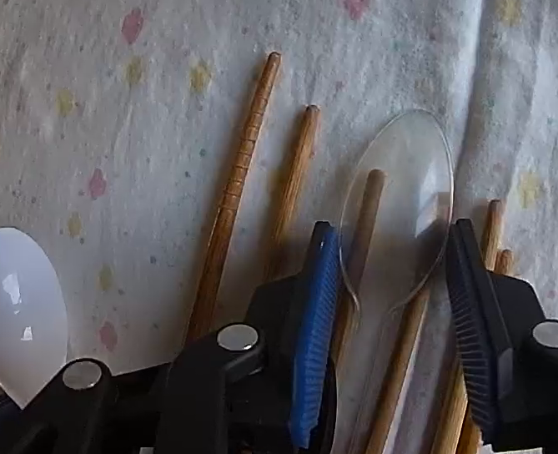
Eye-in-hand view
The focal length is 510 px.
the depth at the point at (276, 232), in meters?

roughly 0.141 meters

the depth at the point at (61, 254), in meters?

roughly 0.166 meters

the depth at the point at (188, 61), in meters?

roughly 0.143 meters

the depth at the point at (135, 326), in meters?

roughly 0.160 meters

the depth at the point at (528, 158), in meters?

roughly 0.119 meters

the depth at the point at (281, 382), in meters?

roughly 0.083 meters

